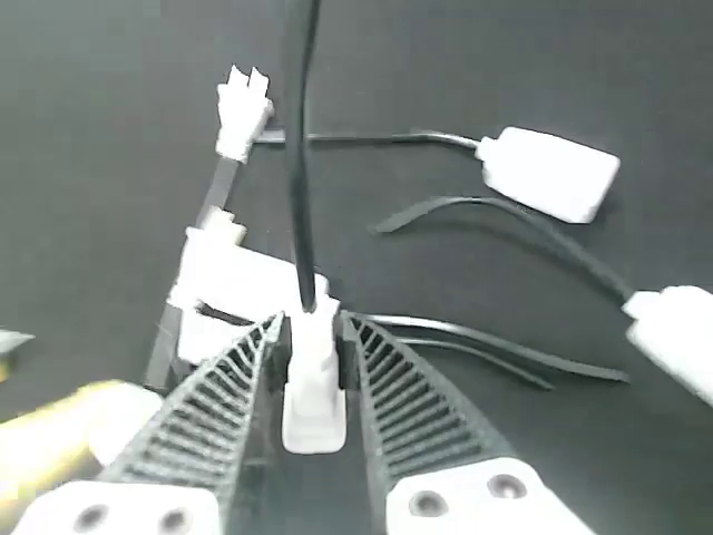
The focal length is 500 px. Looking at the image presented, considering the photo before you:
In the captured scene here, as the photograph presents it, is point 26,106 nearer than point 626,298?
No

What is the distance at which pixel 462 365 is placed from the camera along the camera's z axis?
22.2 cm

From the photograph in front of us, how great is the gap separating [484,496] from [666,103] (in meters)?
0.255

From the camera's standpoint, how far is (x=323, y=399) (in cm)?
12.9

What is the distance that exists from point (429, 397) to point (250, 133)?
0.730 feet

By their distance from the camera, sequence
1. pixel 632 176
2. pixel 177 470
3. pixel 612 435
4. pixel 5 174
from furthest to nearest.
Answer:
pixel 5 174 > pixel 632 176 > pixel 612 435 > pixel 177 470

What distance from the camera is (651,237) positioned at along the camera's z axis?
232 millimetres

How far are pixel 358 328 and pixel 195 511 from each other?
0.066 m

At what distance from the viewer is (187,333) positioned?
239mm

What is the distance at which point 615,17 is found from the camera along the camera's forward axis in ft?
0.916

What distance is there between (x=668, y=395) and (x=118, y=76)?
33.9 centimetres

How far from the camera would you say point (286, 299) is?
0.757 ft

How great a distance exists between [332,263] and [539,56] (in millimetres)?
162

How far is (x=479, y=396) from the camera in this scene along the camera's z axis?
0.710 feet

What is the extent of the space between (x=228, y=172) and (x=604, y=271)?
0.644 feet

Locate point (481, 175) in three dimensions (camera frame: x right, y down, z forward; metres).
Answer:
(0.058, -0.047, 0.256)

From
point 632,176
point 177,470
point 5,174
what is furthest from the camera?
point 5,174

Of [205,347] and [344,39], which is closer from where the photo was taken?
[205,347]

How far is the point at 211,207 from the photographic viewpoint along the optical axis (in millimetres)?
268

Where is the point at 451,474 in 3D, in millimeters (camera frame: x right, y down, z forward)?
(13, 33, 80)

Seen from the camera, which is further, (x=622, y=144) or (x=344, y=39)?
(x=344, y=39)

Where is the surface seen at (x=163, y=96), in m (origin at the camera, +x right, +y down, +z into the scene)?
(-0.121, -0.101, 0.298)

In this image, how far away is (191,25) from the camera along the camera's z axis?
31.6cm
